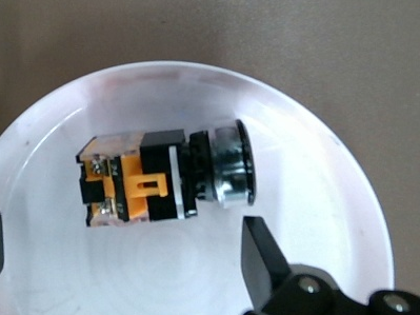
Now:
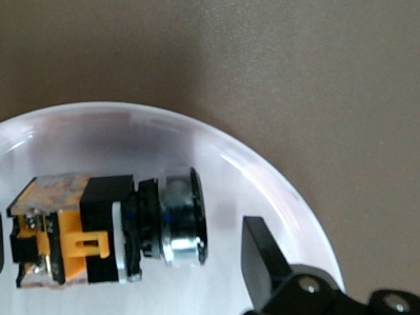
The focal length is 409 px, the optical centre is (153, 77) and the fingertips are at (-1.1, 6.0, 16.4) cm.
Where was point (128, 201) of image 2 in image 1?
[182, 145]
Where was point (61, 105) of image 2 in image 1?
[115, 67]
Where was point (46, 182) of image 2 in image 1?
[106, 139]
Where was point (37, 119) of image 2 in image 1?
[93, 82]
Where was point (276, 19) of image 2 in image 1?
out of view
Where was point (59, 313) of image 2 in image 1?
[124, 248]
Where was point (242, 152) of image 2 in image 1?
[285, 102]
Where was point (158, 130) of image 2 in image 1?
[205, 87]
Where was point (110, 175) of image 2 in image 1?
[162, 130]
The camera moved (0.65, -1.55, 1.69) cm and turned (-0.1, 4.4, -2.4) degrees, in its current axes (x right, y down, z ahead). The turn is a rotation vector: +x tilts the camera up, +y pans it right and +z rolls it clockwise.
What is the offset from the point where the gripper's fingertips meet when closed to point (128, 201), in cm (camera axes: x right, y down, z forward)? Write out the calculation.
Same point in image 1: (182, 145)
Lens distortion: small
With the camera's turn undone = (182, 145) rotated by (0.1, -4.4, 2.4) degrees = (148, 145)
Shift in y = 145 − 201 = -56 px
Pixels from centre = 145 − 77 = 68 px
Depth = (focal length × move down − pixels from centre × move ahead) / shift = (409 × (-1.55) − 68 × 1.69) / (-56) = (-633.95 − 114.92) / (-56) = -748.87 / (-56) = 13.4 cm
Right of the camera = (x − centre x) × depth / focal length = (128 − 153) × 13.4 / 409 = -0.8 cm
Down from the camera = (y − centre y) × depth / focal length = (201 − 77) × 13.4 / 409 = 4.1 cm
Offset = (right, down, depth) − fingertips = (-0.8, 4.1, 13.4) − (-1.1, 6.0, 16.4) = (0.3, -1.9, -3.0) cm
Would the fingertips close on that exact spot? no
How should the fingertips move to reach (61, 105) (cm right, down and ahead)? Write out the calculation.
Same point in image 1: (115, 67)
Lens distortion: small
With the camera's turn undone = (115, 67) rotated by (0.1, -4.4, 2.4) degrees = (84, 64)
Shift in y = 64 − 105 = -41 px
Pixels from centre = 64 − 77 = -13 px
Depth = (focal length × move down − pixels from centre × move ahead) / shift = (409 × (-1.55) − (-13) × 1.69) / (-41) = (-633.95 − (-21.97)) / (-41) = -611.98 / (-41) = 14.9 cm
Right of the camera = (x − centre x) × depth / focal length = (61 − 153) × 14.9 / 409 = -3.4 cm
Down from the camera = (y − centre y) × depth / focal length = (105 − 77) × 14.9 / 409 = 1.0 cm
Offset = (right, down, depth) − fingertips = (-3.4, 1.0, 14.9) − (-1.1, 6.0, 16.4) = (-2.3, -5.0, -1.5) cm
Would the fingertips close on that exact spot? no
